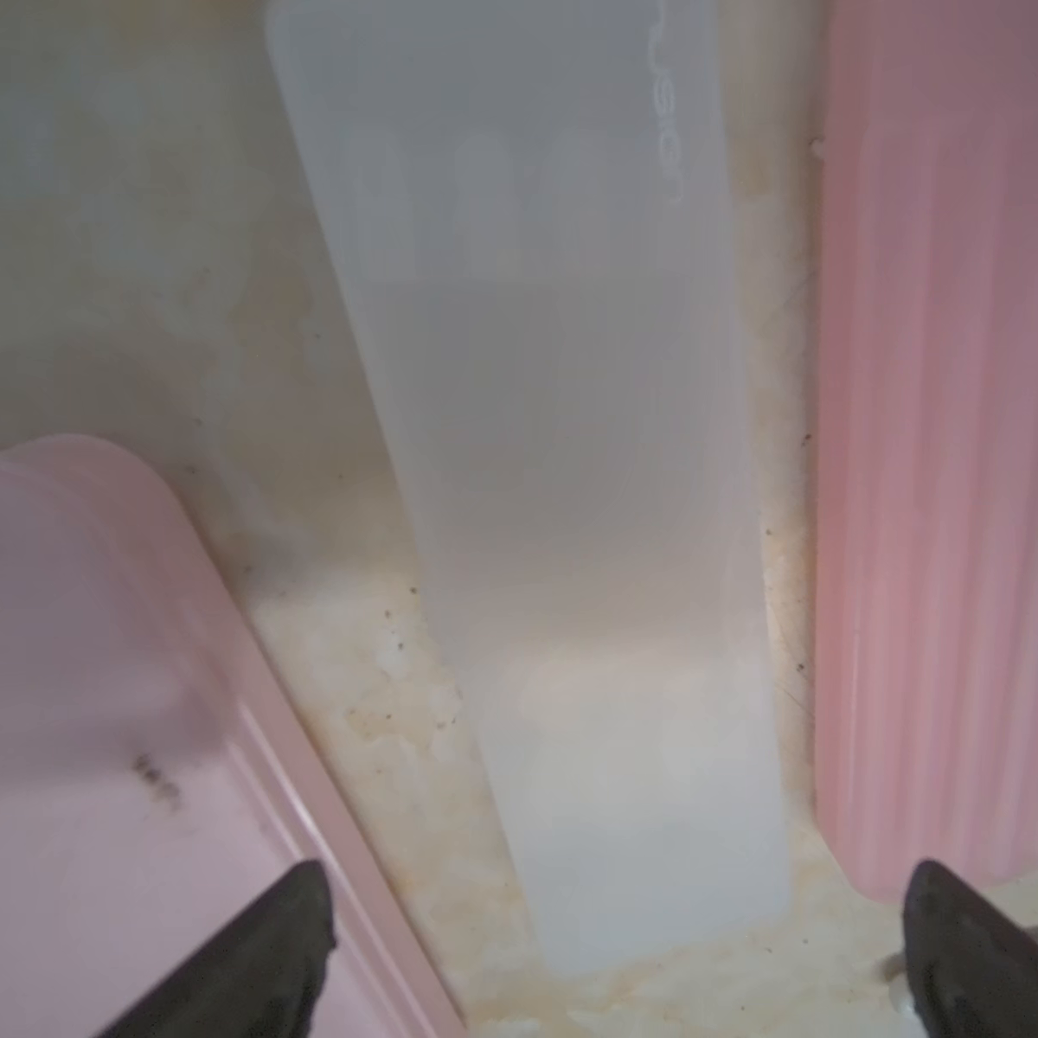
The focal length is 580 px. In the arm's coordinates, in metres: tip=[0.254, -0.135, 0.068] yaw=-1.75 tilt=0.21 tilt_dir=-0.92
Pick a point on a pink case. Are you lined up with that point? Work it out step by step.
Pink case: at (1032, 124)
Where the gripper would land: (564, 678)
Offset right in the image ≈ 0.097 m
Offset up in the image ≈ 0.117 m
Image right, in the arm's axes = (cos(yaw), sin(yaw)) = (cos(-1.75), sin(-1.75)) = (-0.178, -0.984)
Image up, in the arm's axes = (-sin(yaw), cos(yaw)) = (0.984, -0.178)
Move = offset right · image right + offset up · image up = 0.097 · (-0.178, -0.984) + 0.117 · (0.984, -0.178) = (0.098, -0.116) m
New position = tip + move = (0.254, -0.135) + (0.098, -0.116) = (0.352, -0.251) m
Distance to move = √(0.098² + (-0.116)²) = 0.152 m
Lined up (within 0.02 m)? 0.152 ≥ 0.02, so no
